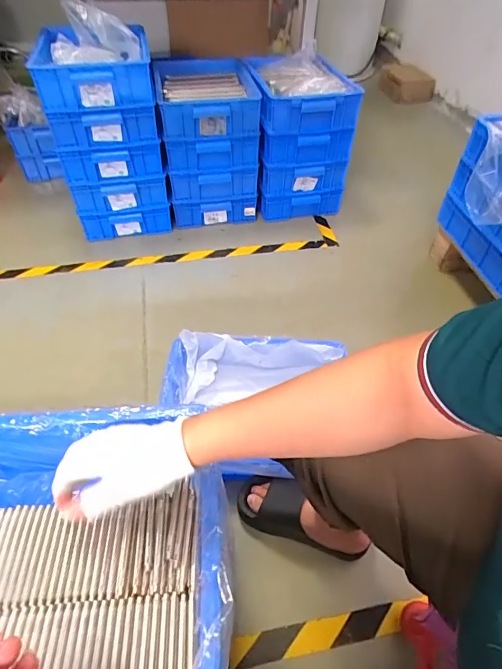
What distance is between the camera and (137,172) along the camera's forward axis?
118.3 centimetres

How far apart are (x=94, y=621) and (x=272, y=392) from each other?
0.841ft

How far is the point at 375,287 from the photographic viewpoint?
1331 mm

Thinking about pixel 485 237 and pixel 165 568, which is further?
pixel 485 237

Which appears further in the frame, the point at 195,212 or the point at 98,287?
the point at 195,212

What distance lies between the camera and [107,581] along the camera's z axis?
1.246 feet

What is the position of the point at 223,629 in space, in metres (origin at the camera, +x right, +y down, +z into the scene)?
(-0.023, 0.248, 0.343)

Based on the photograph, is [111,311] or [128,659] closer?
[128,659]

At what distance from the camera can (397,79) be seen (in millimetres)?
1993

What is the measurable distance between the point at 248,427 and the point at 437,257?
44.91 inches

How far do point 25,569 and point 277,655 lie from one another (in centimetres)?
46.7

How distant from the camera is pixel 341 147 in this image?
131.1 cm

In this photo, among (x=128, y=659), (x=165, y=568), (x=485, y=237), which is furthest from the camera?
(x=485, y=237)

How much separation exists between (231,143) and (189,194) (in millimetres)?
208

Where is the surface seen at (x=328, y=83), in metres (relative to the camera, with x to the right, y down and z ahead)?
(0.231, -0.751, 1.214)

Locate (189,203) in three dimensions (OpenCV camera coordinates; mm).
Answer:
(-199, -424, 1317)

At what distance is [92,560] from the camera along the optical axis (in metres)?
0.390

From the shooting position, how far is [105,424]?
1.546 feet

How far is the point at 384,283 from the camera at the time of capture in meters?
1.322

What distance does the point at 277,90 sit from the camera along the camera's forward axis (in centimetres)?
117.2

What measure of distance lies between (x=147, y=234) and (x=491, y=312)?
3.960 feet

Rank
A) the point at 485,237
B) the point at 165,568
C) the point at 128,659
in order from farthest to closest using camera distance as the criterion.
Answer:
the point at 485,237
the point at 165,568
the point at 128,659

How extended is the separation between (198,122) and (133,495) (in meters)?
1.048
